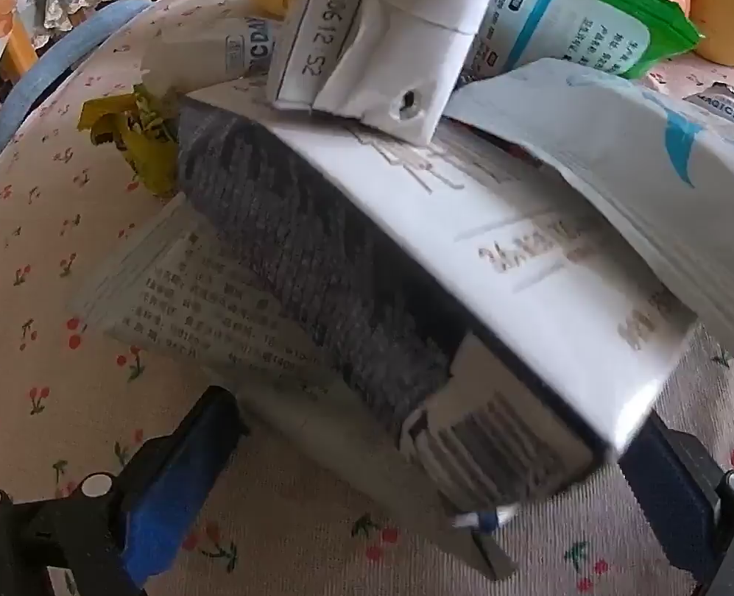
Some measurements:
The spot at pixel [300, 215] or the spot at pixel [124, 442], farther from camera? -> the spot at pixel [124, 442]
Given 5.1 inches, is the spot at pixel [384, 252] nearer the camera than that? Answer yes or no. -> yes
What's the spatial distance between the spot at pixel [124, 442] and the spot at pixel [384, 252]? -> 4.3 inches
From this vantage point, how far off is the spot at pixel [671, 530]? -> 2.5 inches
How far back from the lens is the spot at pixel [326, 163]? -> 2.7 inches
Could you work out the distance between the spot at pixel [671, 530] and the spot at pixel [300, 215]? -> 3.6 inches
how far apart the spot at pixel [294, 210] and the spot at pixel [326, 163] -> 0.5 inches
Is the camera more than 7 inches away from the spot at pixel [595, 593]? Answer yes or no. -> no
